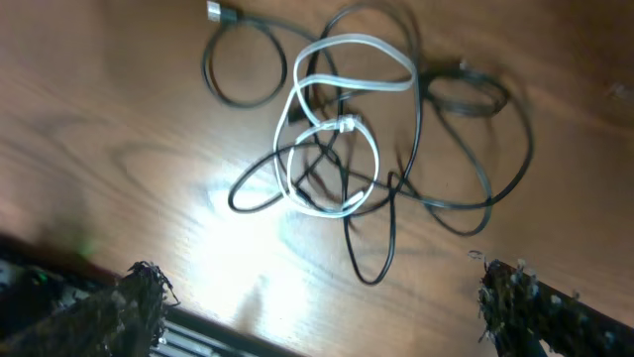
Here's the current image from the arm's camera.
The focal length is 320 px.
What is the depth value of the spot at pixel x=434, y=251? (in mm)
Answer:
about 370 millimeters
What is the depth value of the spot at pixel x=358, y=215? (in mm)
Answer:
about 369 millimeters
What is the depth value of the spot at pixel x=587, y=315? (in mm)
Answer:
about 61 millimeters
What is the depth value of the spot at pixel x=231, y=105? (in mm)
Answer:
about 353 millimeters
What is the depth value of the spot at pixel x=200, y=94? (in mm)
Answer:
about 354 millimeters
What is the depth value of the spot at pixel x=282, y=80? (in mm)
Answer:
about 344 millimeters
